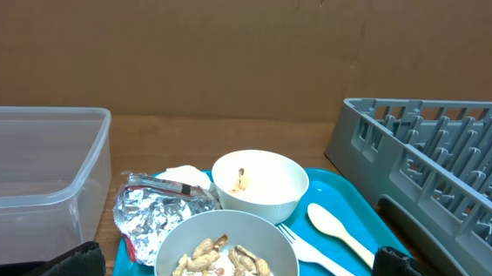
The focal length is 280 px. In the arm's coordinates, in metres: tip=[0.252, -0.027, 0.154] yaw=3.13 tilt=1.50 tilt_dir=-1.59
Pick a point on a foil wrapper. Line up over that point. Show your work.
Foil wrapper: at (153, 213)
Where the gripper would land: below the picture
Offset right in the picture: about -0.075 m
Offset up in the picture: about 0.156 m
Picture right, in the arm's axes = (cos(yaw), sin(yaw)) = (cos(3.13), sin(3.13)) = (-1.000, 0.012)
Picture up, in the arm's axes = (-sin(yaw), cos(yaw)) = (-0.012, -1.000)
Move = offset right * picture right + offset up * picture up = -0.075 * (-1.000, 0.012) + 0.156 * (-0.012, -1.000) = (0.073, -0.157) m
Target = tip + move = (0.252, -0.027) + (0.073, -0.157) = (0.325, -0.184) m
Distance to move = sqrt(0.073^2 + (-0.157)^2) = 0.173 m
Lined up to begin with (within 0.02 m)? 0.173 >= 0.02, so no
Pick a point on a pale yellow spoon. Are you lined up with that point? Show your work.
Pale yellow spoon: at (340, 231)
Where the gripper would land: below the picture
Offset right in the picture: about 0.133 m
Offset up in the picture: about 0.177 m
Picture right, in the arm's axes = (cos(yaw), sin(yaw)) = (cos(3.13), sin(3.13)) = (-1.000, 0.012)
Picture up, in the arm's axes = (-sin(yaw), cos(yaw)) = (-0.012, -1.000)
Move = offset right * picture right + offset up * picture up = 0.133 * (-1.000, 0.012) + 0.177 * (-0.012, -1.000) = (-0.135, -0.175) m
Target = tip + move = (0.252, -0.027) + (-0.135, -0.175) = (0.117, -0.202) m
Distance to move = sqrt((-0.135)^2 + (-0.175)^2) = 0.221 m
Lined up (within 0.02 m)? 0.221 >= 0.02, so no
